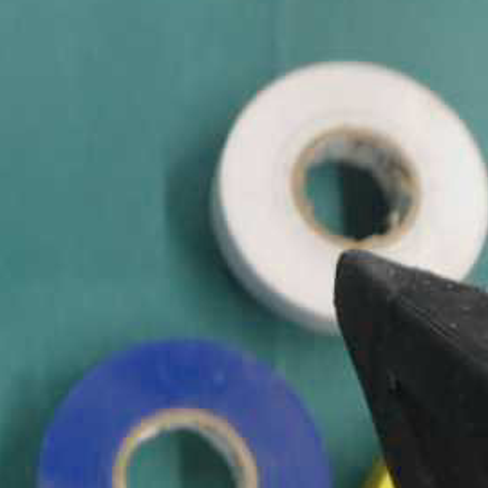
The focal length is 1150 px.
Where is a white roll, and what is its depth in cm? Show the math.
Position in the image: (364, 116)
Endpoints: (218, 242), (471, 134)
Size in the image = √((471 - 218)² + (242 - 134)²) = 275 px
Actual size ≈ 7.8 cm
Distance from the camera = focal length × actual size / size in the image = 1150 × 7.8 / 275 = 32.6 cm
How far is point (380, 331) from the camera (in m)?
0.15
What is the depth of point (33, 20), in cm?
34.3
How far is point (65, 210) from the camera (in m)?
0.33
